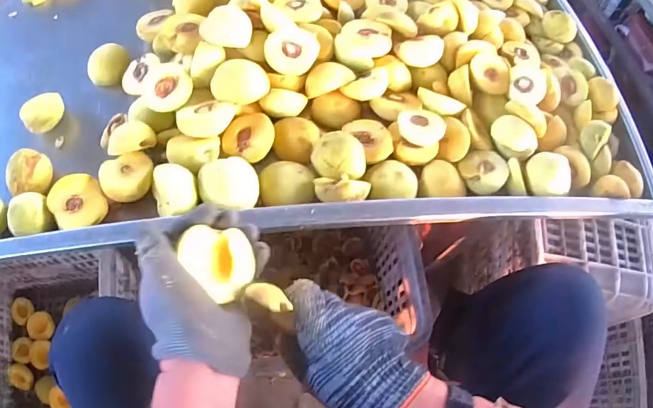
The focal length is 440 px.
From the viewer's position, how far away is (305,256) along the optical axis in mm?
837

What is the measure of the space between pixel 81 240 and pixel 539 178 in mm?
520

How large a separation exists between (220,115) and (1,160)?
12.61 inches

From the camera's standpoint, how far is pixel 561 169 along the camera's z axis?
0.478 metres

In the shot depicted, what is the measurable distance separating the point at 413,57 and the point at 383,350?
36.7 cm

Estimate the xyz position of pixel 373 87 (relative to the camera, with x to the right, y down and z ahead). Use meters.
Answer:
(0.057, -0.135, 0.494)

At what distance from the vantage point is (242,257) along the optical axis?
334mm

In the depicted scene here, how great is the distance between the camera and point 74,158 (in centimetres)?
48.7

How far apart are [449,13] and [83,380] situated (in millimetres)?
623

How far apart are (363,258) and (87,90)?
549mm

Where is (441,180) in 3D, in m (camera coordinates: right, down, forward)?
(0.130, -0.030, 0.481)

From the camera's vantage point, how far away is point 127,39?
23.08 inches

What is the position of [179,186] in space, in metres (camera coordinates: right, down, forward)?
(-0.148, -0.021, 0.429)

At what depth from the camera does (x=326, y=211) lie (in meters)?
0.431

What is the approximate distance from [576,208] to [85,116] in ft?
2.060

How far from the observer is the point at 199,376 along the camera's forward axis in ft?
0.878

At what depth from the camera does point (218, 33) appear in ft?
1.572

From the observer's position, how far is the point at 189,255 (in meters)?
0.309
